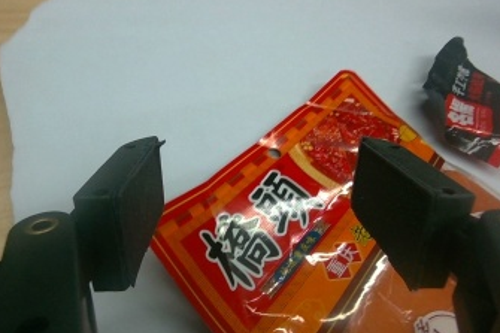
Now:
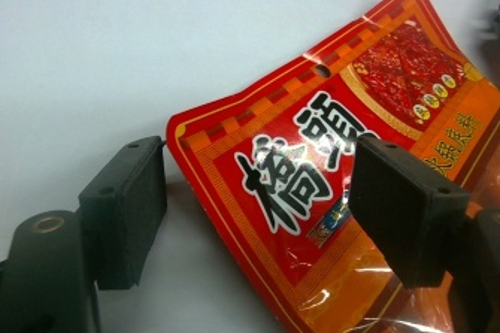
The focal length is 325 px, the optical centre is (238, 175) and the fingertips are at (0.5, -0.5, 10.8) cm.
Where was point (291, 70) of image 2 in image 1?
[248, 157]
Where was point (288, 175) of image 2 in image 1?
[245, 242]
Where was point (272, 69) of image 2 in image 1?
[232, 158]
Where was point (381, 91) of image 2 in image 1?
[324, 163]
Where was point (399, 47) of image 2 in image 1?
[340, 122]
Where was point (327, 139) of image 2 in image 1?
[277, 209]
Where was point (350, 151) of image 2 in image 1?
[296, 216]
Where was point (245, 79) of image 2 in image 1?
[210, 170]
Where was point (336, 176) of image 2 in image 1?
[284, 239]
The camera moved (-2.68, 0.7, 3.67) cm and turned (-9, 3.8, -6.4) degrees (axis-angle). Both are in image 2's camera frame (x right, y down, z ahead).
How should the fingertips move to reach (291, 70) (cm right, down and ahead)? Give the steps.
In image 1: (248, 157)
Lens distortion: small
Corrected for the turn = (248, 157) rotated by (9, -3.8, 6.4) degrees = (231, 105)
Disparity in x = 231 - 291 = -60 px
Pixels from centre = 231 - 238 = -7 px
Depth = (focal length * move right - pixels from centre * move ahead) / disparity = (325 * (-2.68) - (-7) * 3.67) / (-60) = (-871 - (-25.69)) / (-60) = -845.31 / (-60) = 14.1 cm
Right of the camera = (x - centre x) * depth / focal length = (291 - 238) * 14.1 / 325 = 2.3 cm
Down from the camera = (y - centre y) * depth / focal length = (70 - 175) * 14.1 / 325 = -4.6 cm
From the fingertips = (right, down, depth) - fingertips = (2.3, -4.6, 14.1) - (0.5, -0.5, 10.8) = (1.8, -4.1, 3.3) cm
Between the fingers? no
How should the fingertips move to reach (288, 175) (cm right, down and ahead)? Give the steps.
In image 1: (245, 242)
Lens distortion: small
Corrected for the turn = (245, 242) rotated by (9, -3.8, 6.4) degrees = (219, 189)
Disparity in x = 219 - 288 = -69 px
Pixels from centre = 219 - 238 = -19 px
Depth = (focal length * move right - pixels from centre * move ahead) / disparity = (325 * (-2.68) - (-19) * 3.67) / (-69) = (-871 - (-69.73)) / (-69) = -801.27 / (-69) = 11.6 cm
Right of the camera = (x - centre x) * depth / focal length = (288 - 238) * 11.6 / 325 = 1.8 cm
Down from the camera = (y - centre y) * depth / focal length = (175 - 175) * 11.6 / 325 = 0.0 cm
From the fingertips = (right, down, depth) - fingertips = (1.8, 0.0, 11.6) - (0.5, -0.5, 10.8) = (1.3, 0.5, 0.8) cm
Between the fingers? maybe
